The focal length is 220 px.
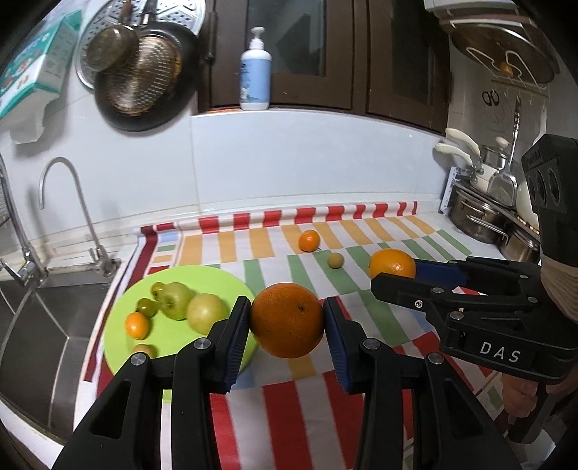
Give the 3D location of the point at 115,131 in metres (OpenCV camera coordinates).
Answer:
(-0.339, -0.227, 0.299)

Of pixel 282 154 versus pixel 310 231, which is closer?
pixel 310 231

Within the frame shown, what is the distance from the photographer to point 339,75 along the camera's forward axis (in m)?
0.408

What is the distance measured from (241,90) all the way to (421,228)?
534mm

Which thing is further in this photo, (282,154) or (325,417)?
(282,154)

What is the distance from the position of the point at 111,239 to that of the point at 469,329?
0.593m

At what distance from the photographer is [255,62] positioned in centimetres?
31.1

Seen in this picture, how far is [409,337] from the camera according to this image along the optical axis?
248 mm

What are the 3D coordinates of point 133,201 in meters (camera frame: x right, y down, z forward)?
(-0.332, -0.096, 0.391)

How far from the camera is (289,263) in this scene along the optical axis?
1.254 ft

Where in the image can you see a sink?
(32, 325)

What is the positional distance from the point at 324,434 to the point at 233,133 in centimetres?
47.8

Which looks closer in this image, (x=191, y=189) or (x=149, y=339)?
(x=149, y=339)

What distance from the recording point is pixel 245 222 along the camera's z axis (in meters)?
0.467

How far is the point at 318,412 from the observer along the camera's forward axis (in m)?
0.176

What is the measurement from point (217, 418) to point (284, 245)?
0.322 meters

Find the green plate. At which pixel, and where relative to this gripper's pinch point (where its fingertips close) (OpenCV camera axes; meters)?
[223,282], offset (-0.092, 0.019, 0.182)

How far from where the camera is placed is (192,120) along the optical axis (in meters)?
0.344

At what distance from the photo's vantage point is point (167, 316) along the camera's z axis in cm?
24.4

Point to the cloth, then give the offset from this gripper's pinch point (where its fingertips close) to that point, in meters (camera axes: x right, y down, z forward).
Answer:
(289, 416), offset (0.003, 0.134, 0.042)

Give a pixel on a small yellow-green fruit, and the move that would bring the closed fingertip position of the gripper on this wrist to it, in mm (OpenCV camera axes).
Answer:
(335, 260), offset (81, -11, 234)
